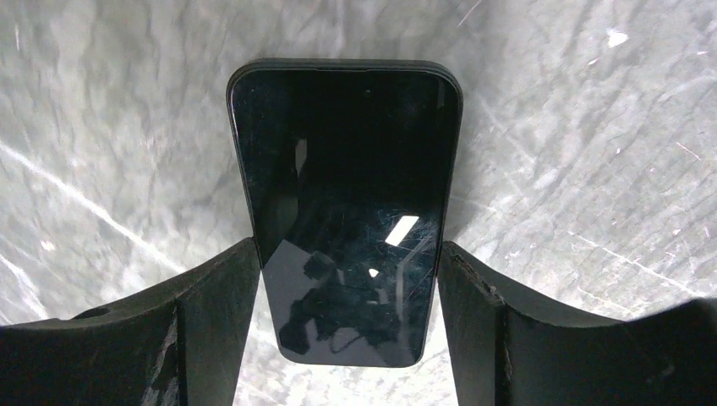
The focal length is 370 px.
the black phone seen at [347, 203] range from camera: 13.3 cm
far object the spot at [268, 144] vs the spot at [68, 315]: the spot at [68, 315]
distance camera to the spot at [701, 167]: 13.1 cm
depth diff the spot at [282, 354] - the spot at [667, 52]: 7.4 cm
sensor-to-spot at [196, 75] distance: 11.5 cm
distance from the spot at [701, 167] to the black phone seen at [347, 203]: 12.8 cm
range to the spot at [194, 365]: 8.8 cm
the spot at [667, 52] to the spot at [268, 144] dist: 12.7 cm
